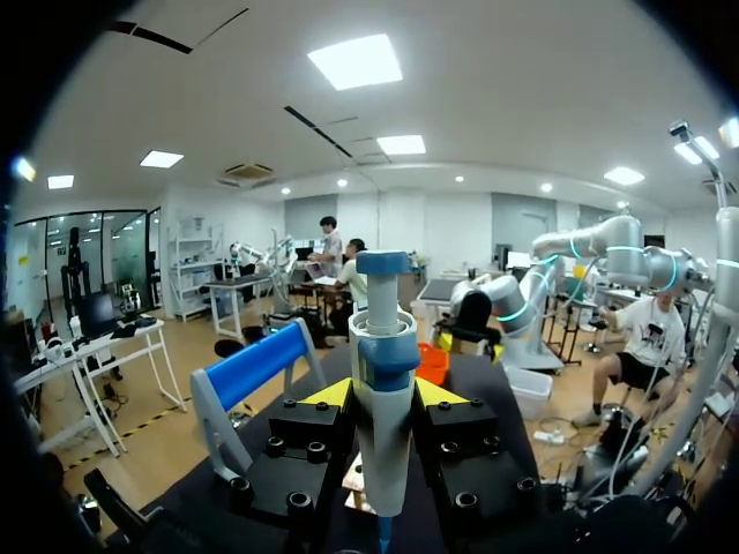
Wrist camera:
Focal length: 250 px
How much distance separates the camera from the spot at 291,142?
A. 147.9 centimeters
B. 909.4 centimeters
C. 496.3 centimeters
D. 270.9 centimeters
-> D
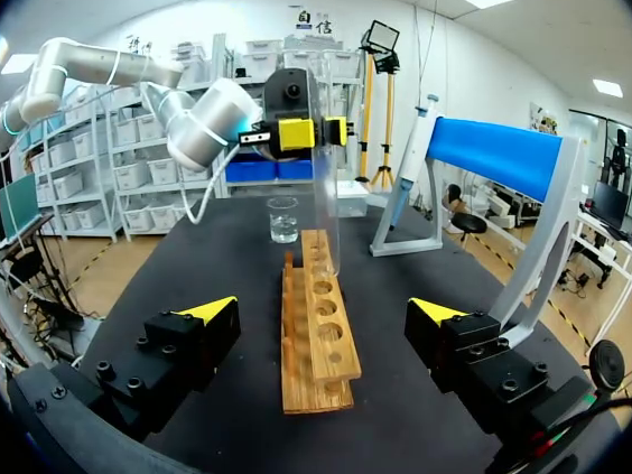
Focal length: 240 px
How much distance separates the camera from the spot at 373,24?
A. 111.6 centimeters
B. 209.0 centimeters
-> A
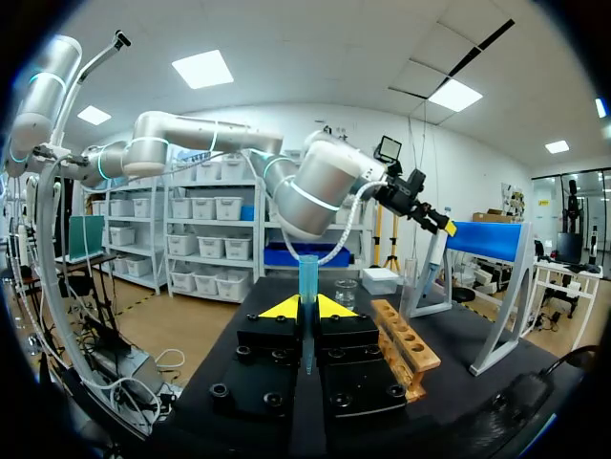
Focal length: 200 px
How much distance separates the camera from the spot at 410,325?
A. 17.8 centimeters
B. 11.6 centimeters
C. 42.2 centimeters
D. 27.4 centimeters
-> C
